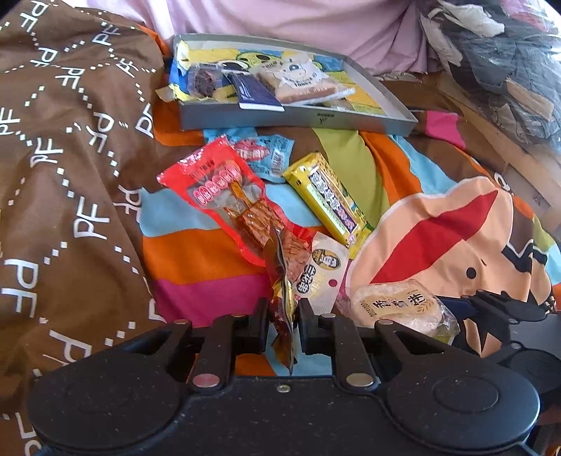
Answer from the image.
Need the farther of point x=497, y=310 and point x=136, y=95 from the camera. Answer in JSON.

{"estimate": "point x=136, y=95"}

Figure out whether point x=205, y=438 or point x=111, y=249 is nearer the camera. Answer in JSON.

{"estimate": "point x=205, y=438"}

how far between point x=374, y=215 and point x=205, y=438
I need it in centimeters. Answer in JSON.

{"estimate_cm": 28.3}

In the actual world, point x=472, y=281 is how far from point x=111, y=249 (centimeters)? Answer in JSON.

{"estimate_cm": 34.0}

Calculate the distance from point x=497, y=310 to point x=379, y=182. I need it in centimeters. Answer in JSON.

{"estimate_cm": 20.5}

